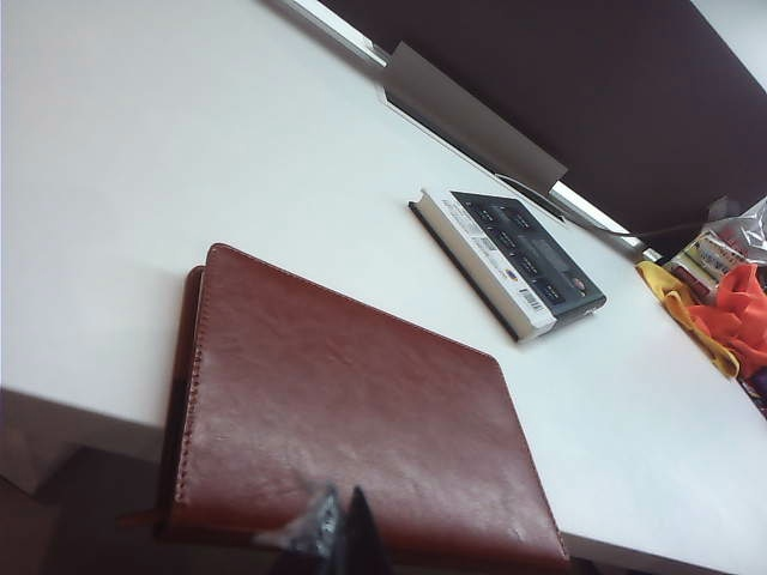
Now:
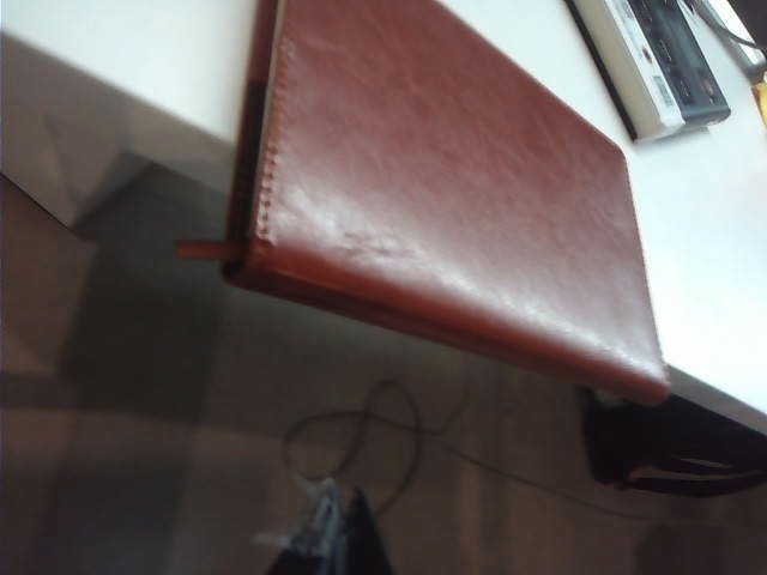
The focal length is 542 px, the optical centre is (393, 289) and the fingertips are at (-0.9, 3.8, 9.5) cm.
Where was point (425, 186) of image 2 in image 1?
[315, 430]
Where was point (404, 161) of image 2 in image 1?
[296, 414]
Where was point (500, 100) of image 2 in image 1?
[375, 346]
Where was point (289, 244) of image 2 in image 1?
[202, 502]
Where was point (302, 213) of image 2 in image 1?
[213, 475]
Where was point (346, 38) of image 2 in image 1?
[245, 335]
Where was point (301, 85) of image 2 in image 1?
[210, 379]
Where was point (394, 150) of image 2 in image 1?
[288, 408]
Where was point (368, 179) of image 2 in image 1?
[266, 436]
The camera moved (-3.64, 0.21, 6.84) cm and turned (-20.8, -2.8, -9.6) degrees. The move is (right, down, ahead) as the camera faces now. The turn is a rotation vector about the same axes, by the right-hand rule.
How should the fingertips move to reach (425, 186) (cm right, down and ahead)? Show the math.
Same point in image 1: (315, 430)
Lens distortion: small
Without the rotation = (315, 430) rotated by (20.8, 2.8, 9.6) degrees = (338, 218)
Parallax in x = 338 − 425 = -87 px
Pixels from centre = 338 − 393 = -55 px
Depth = (focal length × move right − pixels from centre × move ahead) ÷ parallax = (542 × (-3.64) − (-55) × 6.84) ÷ (-87) = (-1972.88 − (-376.2)) ÷ (-87) = -1596.68 ÷ (-87) = 18.4 cm
Right of the camera = (x − centre x) × depth ÷ focal length = (425 − 393) × 18.4 ÷ 542 = 1.1 cm
Down from the camera = (y − centre y) × depth ÷ focal length = (186 − 289) × 18.4 ÷ 542 = -3.5 cm
From the fingertips = (right, down, depth) − fingertips = (1.1, -3.5, 18.4) − (-0.9, 3.8, 9.5) = (2.0, -7.3, 8.9) cm
Between the fingers? no
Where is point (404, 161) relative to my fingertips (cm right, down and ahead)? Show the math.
Same point in image 1: (296, 414)
Lens distortion: small
Without the rotation = (296, 414) rotated by (20.8, 2.8, 9.6) degrees = (322, 200)
Parallax in x = 322 − 404 = -82 px
Pixels from centre = 322 − 393 = -71 px
Depth = (focal length × move right − pixels from centre × move ahead) ÷ parallax = (542 × (-3.64) − (-71) × 6.84) ÷ (-82) = (-1972.88 − (-485.64)) ÷ (-82) = -1487.24 ÷ (-82) = 18.1 cm
Right of the camera = (x − centre x) × depth ÷ focal length = (404 − 393) × 18.1 ÷ 542 = 0.4 cm
Down from the camera = (y − centre y) × depth ÷ focal length = (161 − 289) × 18.1 ÷ 542 = -4.3 cm
From the fingertips = (right, down, depth) − fingertips = (0.4, -4.3, 18.1) − (-0.9, 3.8, 9.5) = (1.3, -8.1, 8.6) cm
Between the fingers? no
